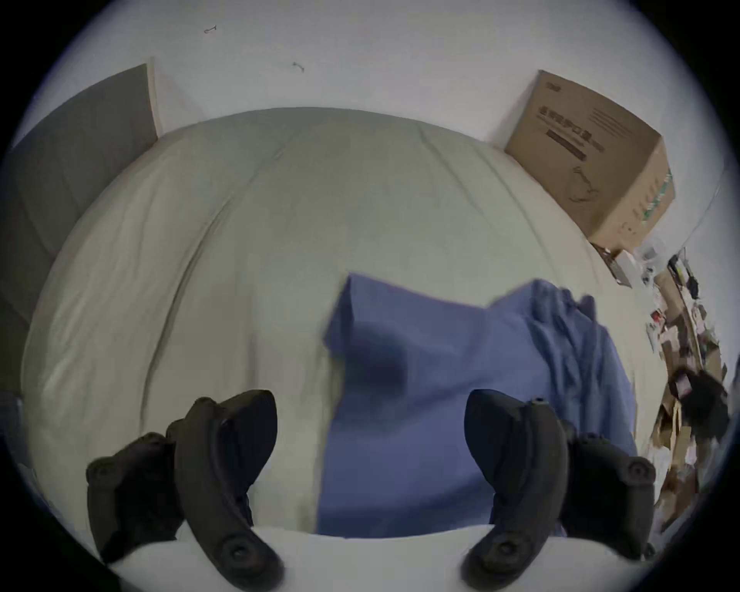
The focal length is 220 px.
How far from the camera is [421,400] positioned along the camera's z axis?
138mm

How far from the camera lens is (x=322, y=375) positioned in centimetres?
14.4

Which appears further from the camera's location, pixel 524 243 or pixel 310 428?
pixel 524 243

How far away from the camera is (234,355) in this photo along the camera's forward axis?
0.137m

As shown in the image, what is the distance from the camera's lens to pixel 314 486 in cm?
10.2

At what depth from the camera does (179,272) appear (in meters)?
0.161

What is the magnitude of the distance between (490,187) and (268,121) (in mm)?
586

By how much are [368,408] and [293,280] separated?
119 mm

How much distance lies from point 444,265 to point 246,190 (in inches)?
10.52

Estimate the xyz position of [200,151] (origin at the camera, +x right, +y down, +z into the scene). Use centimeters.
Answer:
(-36.0, -31.0, 30.4)

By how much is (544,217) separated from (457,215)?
31.8cm

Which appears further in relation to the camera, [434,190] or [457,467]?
[434,190]

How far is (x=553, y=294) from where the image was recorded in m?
0.222

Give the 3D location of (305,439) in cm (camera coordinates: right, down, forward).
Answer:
(-4.2, 9.2, 11.8)

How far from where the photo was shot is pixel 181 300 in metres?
0.148

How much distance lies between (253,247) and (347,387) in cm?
15.6

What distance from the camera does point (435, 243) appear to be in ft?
0.785

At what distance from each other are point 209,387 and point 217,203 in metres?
0.223

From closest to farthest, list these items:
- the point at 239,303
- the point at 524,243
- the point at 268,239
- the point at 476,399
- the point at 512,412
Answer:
the point at 512,412 < the point at 476,399 < the point at 239,303 < the point at 268,239 < the point at 524,243

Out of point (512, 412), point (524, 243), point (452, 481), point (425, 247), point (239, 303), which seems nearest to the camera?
point (512, 412)

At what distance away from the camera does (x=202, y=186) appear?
23.6 centimetres

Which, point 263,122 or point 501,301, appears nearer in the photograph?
point 501,301

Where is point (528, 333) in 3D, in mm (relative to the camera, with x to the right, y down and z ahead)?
(166, 38, 189)
